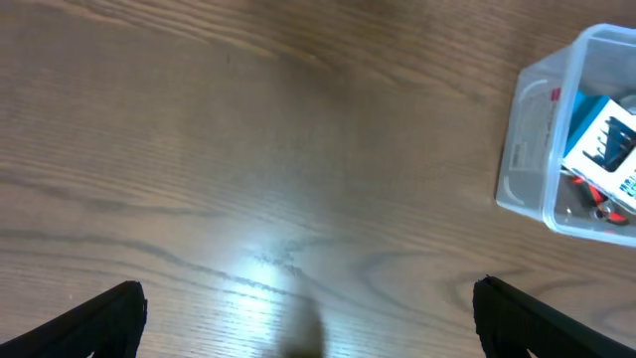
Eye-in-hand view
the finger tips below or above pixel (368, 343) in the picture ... above
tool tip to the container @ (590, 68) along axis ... 29.8cm
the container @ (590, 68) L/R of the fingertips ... right
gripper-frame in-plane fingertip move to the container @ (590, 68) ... right by 29.4cm / up by 3.2cm
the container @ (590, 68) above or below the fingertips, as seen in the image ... above
